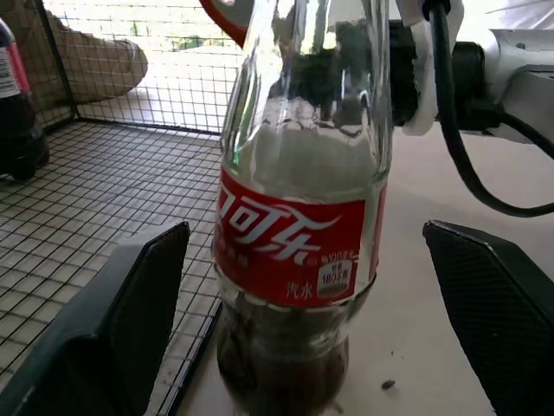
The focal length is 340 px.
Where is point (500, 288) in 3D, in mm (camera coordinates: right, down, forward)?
(45, 16, 68)

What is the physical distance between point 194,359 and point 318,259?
3.85 inches

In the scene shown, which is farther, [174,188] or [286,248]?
[174,188]

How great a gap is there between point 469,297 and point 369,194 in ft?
0.109

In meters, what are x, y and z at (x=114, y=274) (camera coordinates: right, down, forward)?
(-0.033, 0.013, 0.068)

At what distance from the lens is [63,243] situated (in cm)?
21.2

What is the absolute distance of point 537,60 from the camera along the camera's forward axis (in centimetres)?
19.1

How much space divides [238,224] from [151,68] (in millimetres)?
518

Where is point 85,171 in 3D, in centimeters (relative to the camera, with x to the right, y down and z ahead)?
(-16.6, -3.2, 29.3)

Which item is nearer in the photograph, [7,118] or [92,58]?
[7,118]

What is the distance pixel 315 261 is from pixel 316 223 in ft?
0.034

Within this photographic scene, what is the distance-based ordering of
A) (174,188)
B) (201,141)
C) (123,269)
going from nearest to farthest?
(123,269), (174,188), (201,141)

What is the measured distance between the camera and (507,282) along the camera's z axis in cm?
6.6

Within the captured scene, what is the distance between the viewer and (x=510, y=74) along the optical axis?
7.70 inches

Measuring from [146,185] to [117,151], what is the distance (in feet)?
0.263

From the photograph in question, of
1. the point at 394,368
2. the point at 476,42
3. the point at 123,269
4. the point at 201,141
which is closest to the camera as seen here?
the point at 123,269

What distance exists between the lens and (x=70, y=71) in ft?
1.275

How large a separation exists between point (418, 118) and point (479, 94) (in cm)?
4.2

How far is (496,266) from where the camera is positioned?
0.070 meters

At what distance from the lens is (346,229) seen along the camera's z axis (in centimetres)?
8.4

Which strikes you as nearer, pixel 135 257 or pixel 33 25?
pixel 135 257

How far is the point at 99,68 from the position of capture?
1.408ft

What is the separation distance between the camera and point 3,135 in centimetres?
24.6
